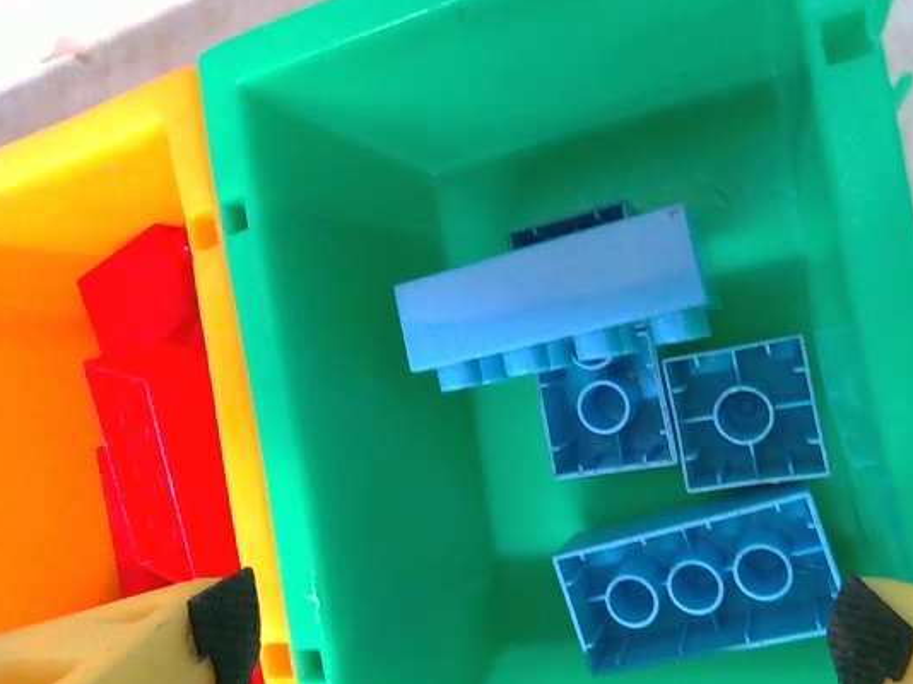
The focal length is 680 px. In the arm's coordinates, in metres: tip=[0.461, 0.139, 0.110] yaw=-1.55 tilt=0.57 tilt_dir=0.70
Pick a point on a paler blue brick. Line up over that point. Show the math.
Paler blue brick: at (554, 300)
Going straight down, the gripper lands at: (668, 485)
Gap right in the picture ≈ -0.011 m
Gap up in the picture ≈ 0.046 m
Picture right, in the arm's axes = (cos(yaw), sin(yaw)) = (cos(-1.55), sin(-1.55)) = (0.021, -1.000)
Picture up, in the arm's axes = (-sin(yaw), cos(yaw)) = (1.000, 0.021)
Move = gap right * picture right + gap up * picture up = -0.011 * (0.021, -1.000) + 0.046 * (1.000, 0.021) = (0.046, 0.012) m
Target = tip + move = (0.461, 0.139) + (0.046, 0.012) = (0.507, 0.151) m
Distance to move = sqrt(0.046^2 + 0.012^2) = 0.048 m
Lined up before moving (within 0.02 m)? 0.048 >= 0.02, so no
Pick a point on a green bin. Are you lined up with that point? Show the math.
Green bin: at (332, 368)
Going straight down, the gripper lands at: (668, 485)
Gap right in the picture ≈ -0.058 m
Gap up in the picture ≈ 0.033 m
Picture right, in the arm's axes = (cos(yaw), sin(yaw)) = (cos(-1.55), sin(-1.55)) = (0.021, -1.000)
Picture up, in the arm's axes = (-sin(yaw), cos(yaw)) = (1.000, 0.021)
Move = gap right * picture right + gap up * picture up = -0.058 * (0.021, -1.000) + 0.033 * (1.000, 0.021) = (0.032, 0.059) m
Target = tip + move = (0.461, 0.139) + (0.032, 0.059) = (0.493, 0.198) m
Distance to move = sqrt(0.032^2 + 0.059^2) = 0.067 m
Lined up (within 0.02 m)? 0.067 >= 0.02, so no
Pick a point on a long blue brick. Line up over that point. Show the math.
Long blue brick: at (700, 590)
Going straight down, the gripper lands at: (668, 485)
Gap right in the picture ≈ 0.012 m
Gap up in the picture ≈ -0.020 m
Picture right, in the arm's axes = (cos(yaw), sin(yaw)) = (cos(-1.55), sin(-1.55)) = (0.021, -1.000)
Picture up, in the arm's axes = (-sin(yaw), cos(yaw)) = (1.000, 0.021)
Move = gap right * picture right + gap up * picture up = 0.012 * (0.021, -1.000) + (-0.020) * (1.000, 0.021) = (-0.020, -0.012) m
Target = tip + move = (0.461, 0.139) + (-0.020, -0.012) = (0.441, 0.127) m
Distance to move = sqrt((-0.020)^2 + (-0.012)^2) = 0.023 m
Lined up before moving (within 0.02 m)? 0.023 >= 0.02, so no
